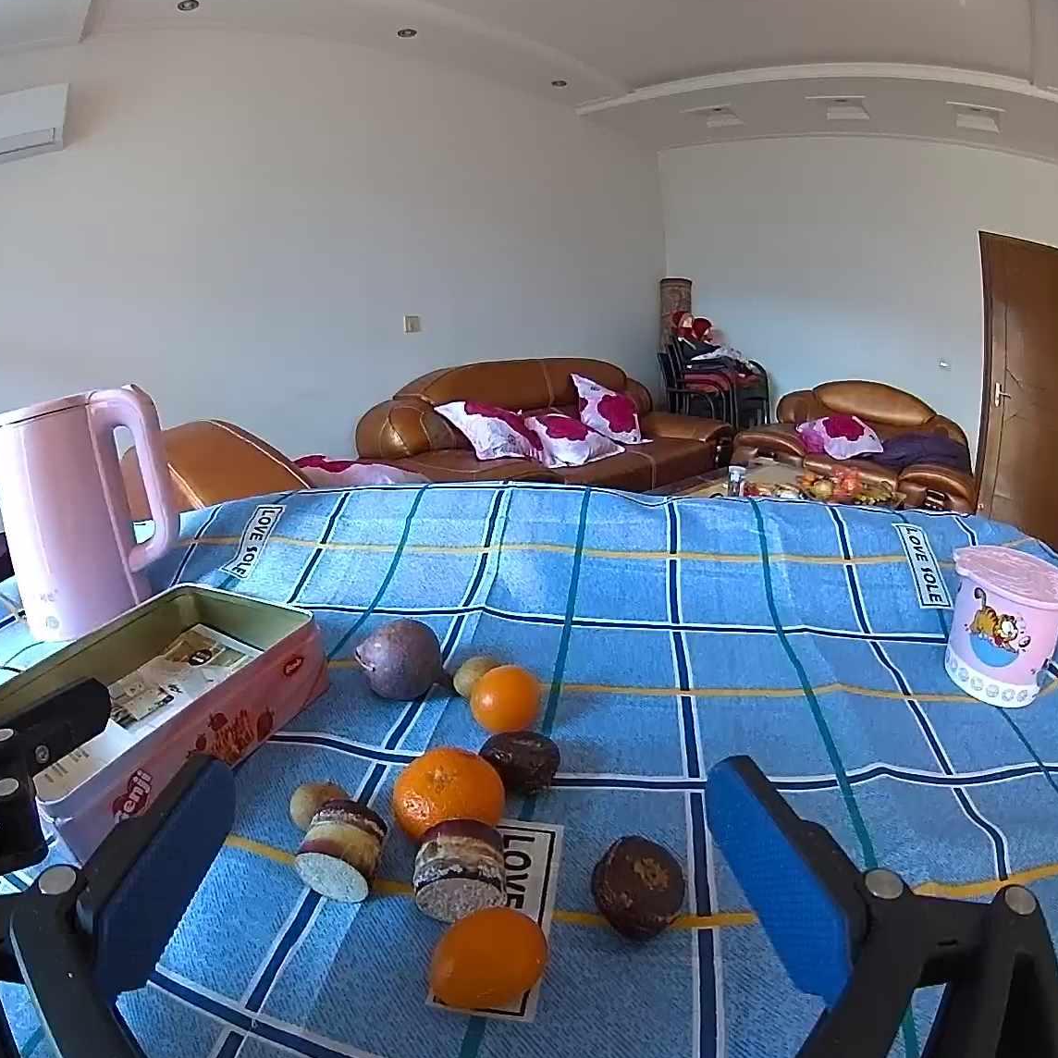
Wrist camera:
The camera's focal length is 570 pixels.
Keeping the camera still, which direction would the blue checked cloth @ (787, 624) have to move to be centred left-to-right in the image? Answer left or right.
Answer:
left
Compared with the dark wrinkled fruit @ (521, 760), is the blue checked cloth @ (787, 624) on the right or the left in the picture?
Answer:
right
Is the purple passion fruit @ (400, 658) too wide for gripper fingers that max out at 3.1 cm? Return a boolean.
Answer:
true
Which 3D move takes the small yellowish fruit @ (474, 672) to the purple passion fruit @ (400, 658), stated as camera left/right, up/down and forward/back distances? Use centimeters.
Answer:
left: 4.1 cm; up: 0.9 cm; back: 0.8 cm
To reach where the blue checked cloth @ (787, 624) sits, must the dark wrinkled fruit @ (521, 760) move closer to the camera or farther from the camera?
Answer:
farther
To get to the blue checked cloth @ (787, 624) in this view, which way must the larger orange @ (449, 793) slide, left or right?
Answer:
right
